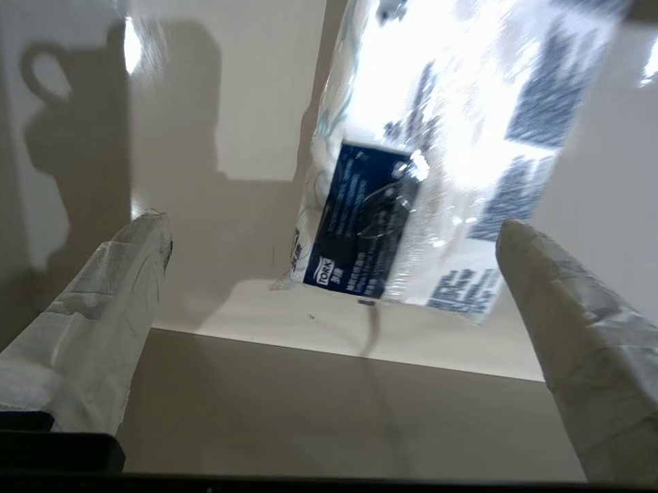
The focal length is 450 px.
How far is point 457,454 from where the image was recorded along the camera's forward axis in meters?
0.229

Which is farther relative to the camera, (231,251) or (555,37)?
(231,251)

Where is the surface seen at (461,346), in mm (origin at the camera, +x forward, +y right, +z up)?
(273, 79, -61)

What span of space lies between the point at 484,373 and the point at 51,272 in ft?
0.891

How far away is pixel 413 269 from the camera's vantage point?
8.39 inches

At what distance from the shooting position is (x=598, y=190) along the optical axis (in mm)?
237

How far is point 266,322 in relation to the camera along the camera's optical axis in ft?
0.878

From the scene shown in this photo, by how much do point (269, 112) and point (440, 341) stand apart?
0.542 feet

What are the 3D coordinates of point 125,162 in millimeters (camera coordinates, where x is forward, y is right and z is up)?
(234, -111, 46)

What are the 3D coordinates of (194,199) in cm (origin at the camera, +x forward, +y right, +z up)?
(24.2, -7.5, 2.6)

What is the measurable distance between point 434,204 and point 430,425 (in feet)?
0.399

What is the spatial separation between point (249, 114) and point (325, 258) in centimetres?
8.4

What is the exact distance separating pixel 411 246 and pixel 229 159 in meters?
0.105

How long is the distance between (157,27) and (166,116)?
42mm

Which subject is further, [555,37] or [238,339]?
[238,339]

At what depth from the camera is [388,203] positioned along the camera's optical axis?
0.668ft

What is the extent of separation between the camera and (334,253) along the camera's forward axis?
0.694ft

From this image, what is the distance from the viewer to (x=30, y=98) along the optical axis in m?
0.221

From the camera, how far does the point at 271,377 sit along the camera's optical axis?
25.0 centimetres

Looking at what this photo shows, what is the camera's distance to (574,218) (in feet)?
0.798
